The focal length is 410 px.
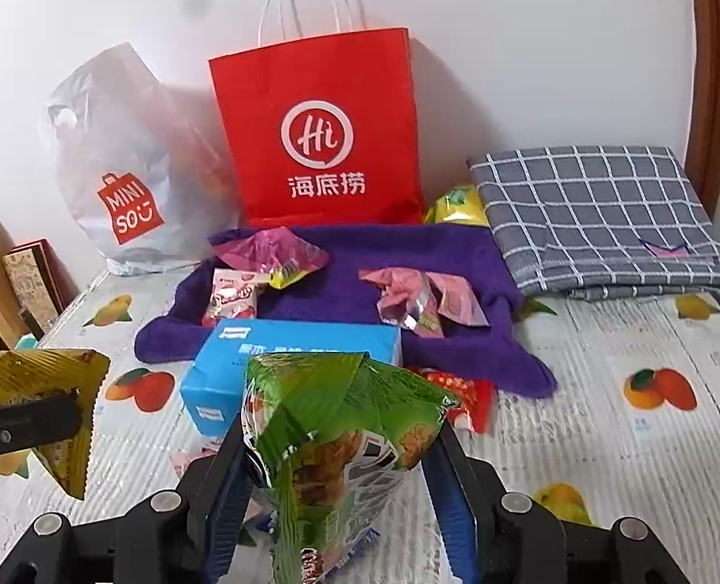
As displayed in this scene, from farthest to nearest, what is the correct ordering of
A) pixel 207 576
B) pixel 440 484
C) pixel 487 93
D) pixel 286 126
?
pixel 487 93 → pixel 286 126 → pixel 440 484 → pixel 207 576

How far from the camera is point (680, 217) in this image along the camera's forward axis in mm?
435

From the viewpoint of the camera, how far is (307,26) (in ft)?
1.530

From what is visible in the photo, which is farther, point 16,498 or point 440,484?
point 16,498

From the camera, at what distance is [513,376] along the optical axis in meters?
0.309

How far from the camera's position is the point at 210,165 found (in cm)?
51.9

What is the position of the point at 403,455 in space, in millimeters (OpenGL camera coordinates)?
(10, -36, -87)

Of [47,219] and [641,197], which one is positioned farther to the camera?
[47,219]

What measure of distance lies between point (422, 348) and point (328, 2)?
455 mm

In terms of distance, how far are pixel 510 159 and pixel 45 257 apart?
0.943 meters

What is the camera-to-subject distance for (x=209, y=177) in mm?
511

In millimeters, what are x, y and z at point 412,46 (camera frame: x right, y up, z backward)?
(73, 328, -476)

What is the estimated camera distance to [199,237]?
52.5cm

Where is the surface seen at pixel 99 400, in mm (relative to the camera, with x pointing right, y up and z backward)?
(-265, -107, -347)

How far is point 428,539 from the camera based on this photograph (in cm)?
22.3

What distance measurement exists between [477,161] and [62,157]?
1.852ft

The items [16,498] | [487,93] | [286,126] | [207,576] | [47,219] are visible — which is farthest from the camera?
[47,219]

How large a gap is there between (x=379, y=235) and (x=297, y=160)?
136 millimetres

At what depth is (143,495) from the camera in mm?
258

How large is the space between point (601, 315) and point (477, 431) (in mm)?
212

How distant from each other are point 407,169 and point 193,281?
279 mm

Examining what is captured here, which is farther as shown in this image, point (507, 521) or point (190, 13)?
point (190, 13)

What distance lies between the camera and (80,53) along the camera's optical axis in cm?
47.9
